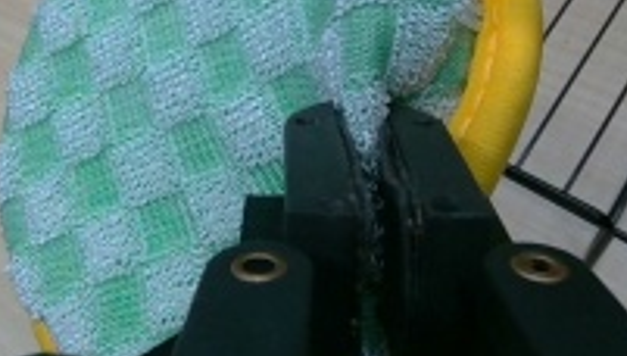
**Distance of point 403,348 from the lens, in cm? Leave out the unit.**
8.2

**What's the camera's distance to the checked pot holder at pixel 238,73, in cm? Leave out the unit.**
12.0

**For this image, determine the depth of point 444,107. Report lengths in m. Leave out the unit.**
0.118

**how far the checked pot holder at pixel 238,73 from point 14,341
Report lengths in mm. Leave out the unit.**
208

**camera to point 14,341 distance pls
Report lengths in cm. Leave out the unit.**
27.7

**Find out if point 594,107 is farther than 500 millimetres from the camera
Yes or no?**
no

